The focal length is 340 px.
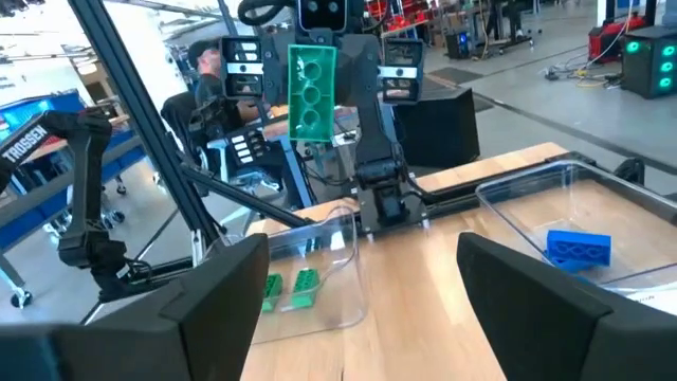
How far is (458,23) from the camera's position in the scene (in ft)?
17.122

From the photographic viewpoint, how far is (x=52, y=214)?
3099mm

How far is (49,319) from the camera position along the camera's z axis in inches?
90.53

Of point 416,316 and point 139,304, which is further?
point 416,316

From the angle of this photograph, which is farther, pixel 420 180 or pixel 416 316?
pixel 420 180

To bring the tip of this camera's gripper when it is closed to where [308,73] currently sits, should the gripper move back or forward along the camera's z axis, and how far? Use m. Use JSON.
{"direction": "forward", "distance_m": 0.128}

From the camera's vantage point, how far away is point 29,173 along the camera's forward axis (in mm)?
3369

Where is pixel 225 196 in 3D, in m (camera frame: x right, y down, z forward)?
(-0.204, 0.016, 0.625)

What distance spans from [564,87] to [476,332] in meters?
4.078

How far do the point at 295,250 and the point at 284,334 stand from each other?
198mm

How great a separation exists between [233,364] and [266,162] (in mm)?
2005

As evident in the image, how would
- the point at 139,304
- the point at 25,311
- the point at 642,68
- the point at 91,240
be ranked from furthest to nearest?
the point at 642,68 → the point at 25,311 → the point at 91,240 → the point at 139,304

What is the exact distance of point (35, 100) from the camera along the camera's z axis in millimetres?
3219

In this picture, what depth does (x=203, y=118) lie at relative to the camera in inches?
69.88

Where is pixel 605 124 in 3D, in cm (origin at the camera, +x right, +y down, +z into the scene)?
(206.1, -48.6, 259.7)

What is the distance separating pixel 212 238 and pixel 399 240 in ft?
1.169

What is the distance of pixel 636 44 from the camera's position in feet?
9.493

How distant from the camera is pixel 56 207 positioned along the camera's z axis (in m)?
3.180

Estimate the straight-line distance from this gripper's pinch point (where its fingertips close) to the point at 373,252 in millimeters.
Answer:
509

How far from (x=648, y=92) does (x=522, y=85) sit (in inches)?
53.30

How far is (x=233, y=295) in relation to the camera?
7.6cm

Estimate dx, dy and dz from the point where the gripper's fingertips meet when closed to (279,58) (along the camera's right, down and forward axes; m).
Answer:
(-0.063, -0.135, 0.198)

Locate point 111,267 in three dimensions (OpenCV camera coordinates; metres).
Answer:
(-0.461, 0.162, 0.691)

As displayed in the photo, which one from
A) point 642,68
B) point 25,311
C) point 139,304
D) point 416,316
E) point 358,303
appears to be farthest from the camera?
point 642,68

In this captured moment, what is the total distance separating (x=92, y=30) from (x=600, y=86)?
4181mm

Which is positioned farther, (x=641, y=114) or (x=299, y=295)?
(x=641, y=114)

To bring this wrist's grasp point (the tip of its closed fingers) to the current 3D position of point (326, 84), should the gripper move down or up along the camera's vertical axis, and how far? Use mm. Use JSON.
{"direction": "up", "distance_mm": 90}
